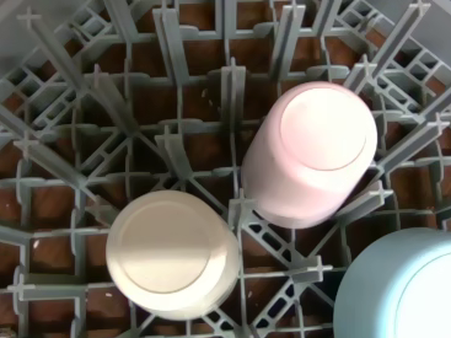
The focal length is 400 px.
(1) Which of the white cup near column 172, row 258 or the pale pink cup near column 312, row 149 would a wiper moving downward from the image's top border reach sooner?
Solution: the pale pink cup
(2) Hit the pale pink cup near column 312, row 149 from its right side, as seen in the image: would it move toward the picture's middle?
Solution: yes
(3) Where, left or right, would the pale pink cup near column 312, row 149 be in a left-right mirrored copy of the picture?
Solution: left
